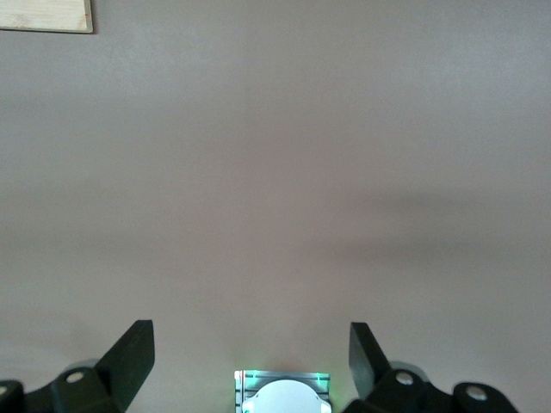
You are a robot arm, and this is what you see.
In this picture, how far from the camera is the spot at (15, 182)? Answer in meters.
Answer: Roughly 0.575 m
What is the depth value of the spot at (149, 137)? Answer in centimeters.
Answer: Roughly 55.0 cm
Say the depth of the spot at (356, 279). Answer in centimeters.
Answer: Roughly 62.2 cm
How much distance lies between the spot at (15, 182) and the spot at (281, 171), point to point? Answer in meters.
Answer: Roughly 0.464 m
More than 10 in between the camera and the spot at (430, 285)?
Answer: Yes
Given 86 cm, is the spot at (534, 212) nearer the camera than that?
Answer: Yes
